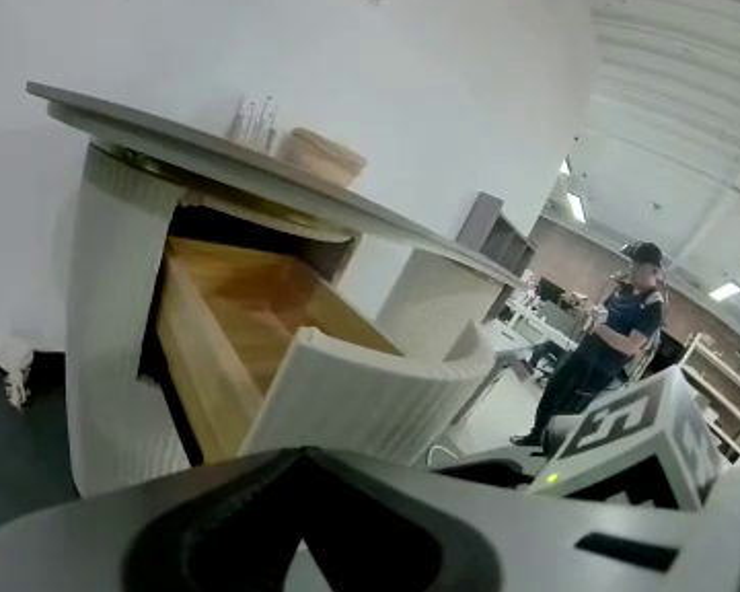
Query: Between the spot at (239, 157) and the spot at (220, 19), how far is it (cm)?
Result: Going straight from the spot at (220, 19) to the spot at (239, 157) covers 63.8 cm.
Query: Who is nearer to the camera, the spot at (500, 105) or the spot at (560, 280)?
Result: Depth-wise, of the spot at (500, 105) and the spot at (560, 280), the nearer is the spot at (500, 105).
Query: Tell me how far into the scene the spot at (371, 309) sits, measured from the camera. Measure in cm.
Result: From the lens, the spot at (371, 309) is about 129.5 cm away.
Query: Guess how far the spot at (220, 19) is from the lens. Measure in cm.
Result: Along the camera's viewing axis, the spot at (220, 19) is 47.4 cm out.
